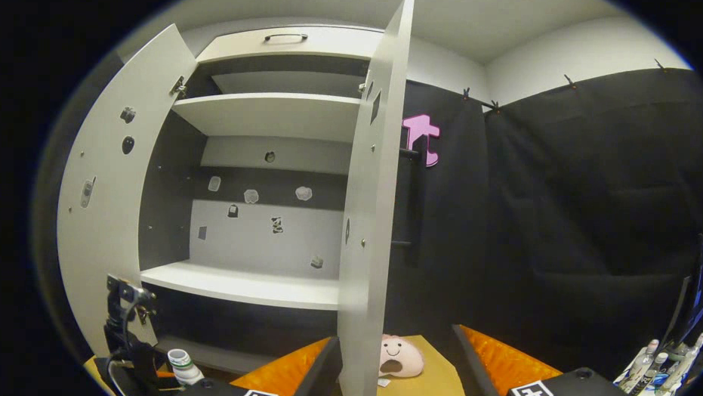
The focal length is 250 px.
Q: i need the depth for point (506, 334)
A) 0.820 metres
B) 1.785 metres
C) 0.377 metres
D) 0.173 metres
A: A
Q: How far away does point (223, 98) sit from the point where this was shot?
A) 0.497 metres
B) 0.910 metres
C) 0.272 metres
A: A
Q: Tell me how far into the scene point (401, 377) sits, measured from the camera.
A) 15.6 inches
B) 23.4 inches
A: B
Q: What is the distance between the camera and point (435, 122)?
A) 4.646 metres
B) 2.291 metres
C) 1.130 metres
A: C
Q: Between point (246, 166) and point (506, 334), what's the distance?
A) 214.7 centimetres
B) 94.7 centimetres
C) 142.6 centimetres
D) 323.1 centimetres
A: C
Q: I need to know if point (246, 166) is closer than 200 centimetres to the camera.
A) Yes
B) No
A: A
